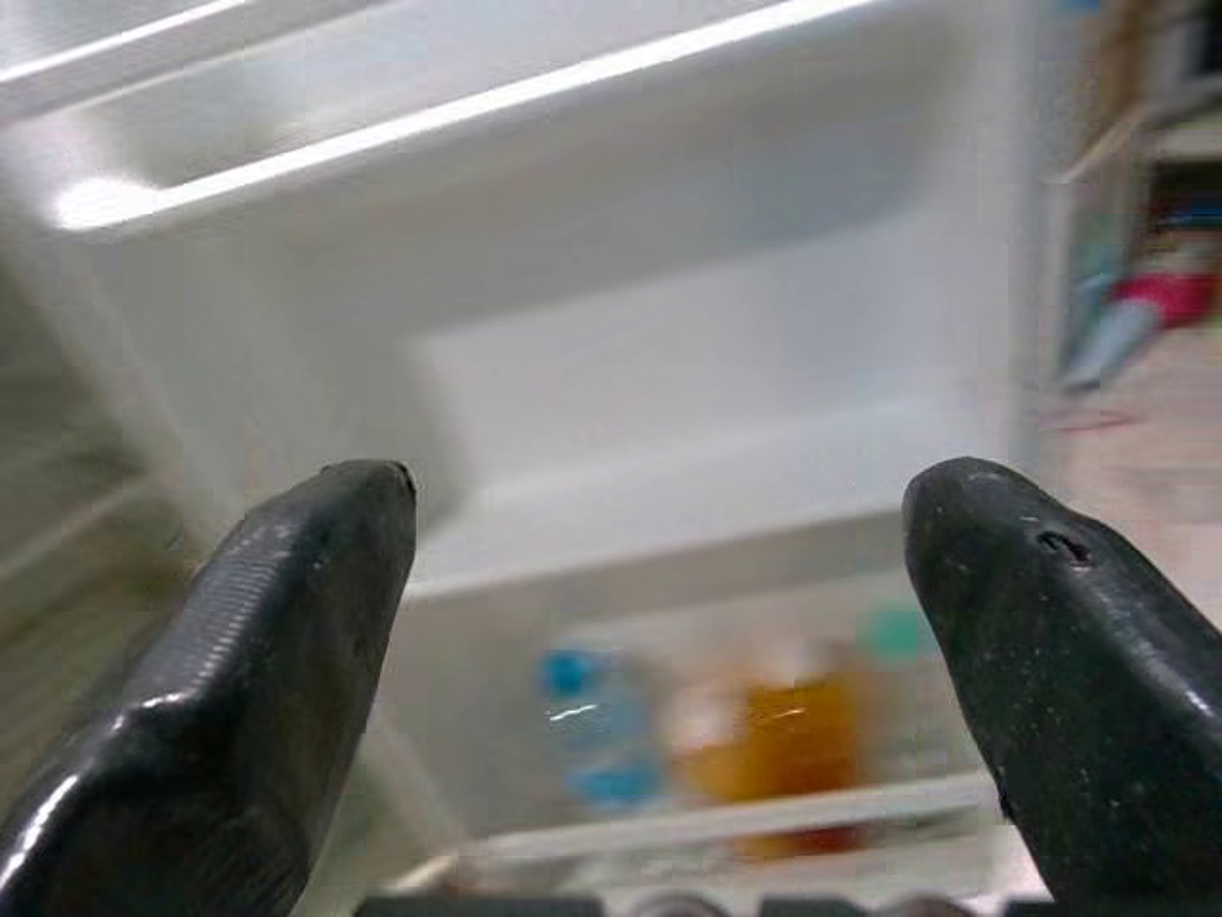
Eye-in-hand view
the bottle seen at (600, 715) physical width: 0.068m
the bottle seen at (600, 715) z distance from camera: 0.505m
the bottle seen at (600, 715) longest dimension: 0.116m
